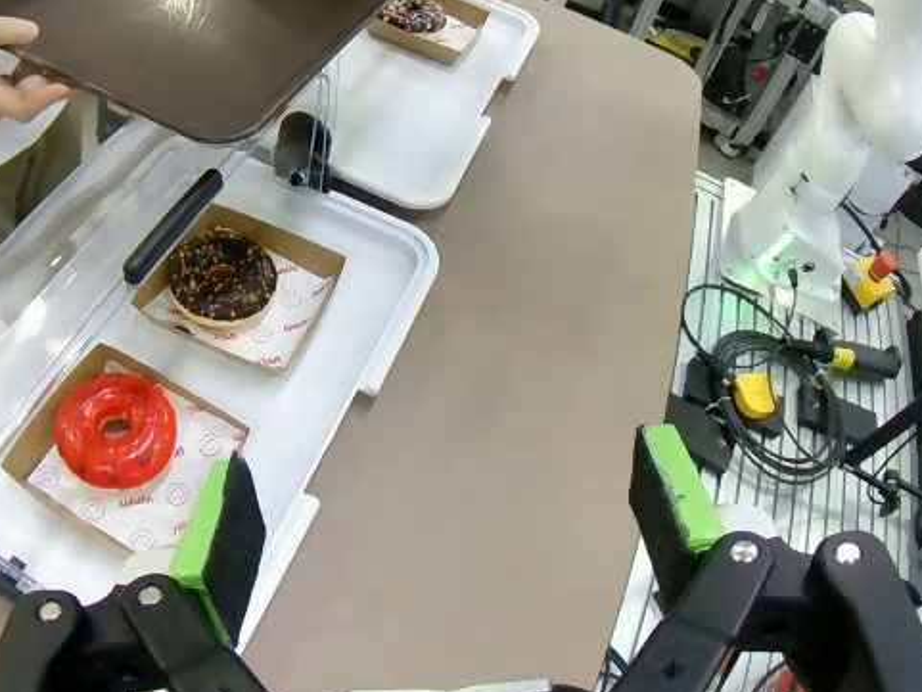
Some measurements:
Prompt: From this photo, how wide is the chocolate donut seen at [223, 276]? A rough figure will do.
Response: approx. 4 in

